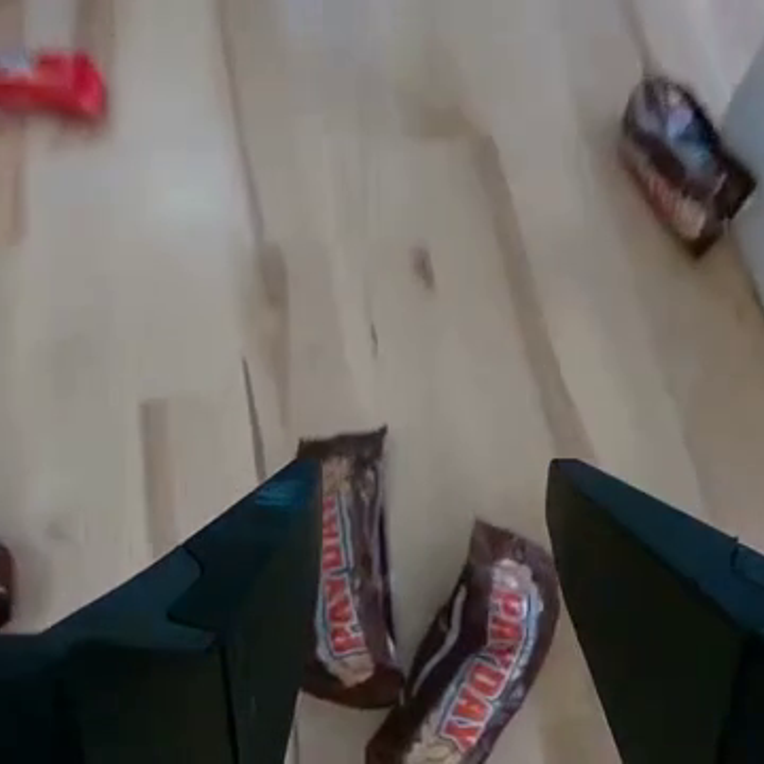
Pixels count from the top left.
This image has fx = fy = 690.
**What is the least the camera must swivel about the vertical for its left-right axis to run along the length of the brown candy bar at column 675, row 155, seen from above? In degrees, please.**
Roughly 78°

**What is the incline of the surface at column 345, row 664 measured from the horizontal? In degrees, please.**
Roughly 22°

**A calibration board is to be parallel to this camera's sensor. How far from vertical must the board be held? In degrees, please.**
Roughly 70°

